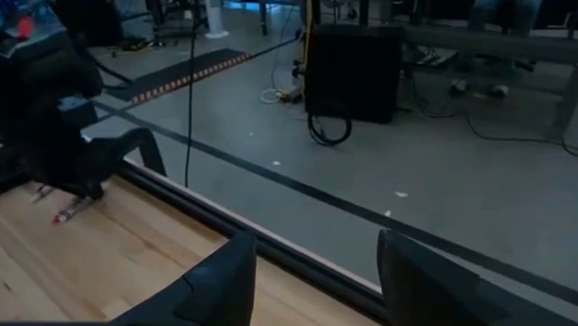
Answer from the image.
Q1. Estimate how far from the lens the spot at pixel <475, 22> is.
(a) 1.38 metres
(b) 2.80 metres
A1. (b)

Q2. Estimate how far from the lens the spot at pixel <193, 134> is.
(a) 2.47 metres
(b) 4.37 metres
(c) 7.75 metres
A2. (a)

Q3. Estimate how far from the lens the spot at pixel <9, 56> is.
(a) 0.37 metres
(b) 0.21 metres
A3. (a)

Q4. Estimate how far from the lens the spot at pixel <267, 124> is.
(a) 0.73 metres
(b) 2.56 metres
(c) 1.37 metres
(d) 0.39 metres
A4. (b)

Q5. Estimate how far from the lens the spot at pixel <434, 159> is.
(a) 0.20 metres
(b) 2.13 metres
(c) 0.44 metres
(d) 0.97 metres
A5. (b)

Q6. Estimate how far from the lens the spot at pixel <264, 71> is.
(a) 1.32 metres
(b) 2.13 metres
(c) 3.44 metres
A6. (c)

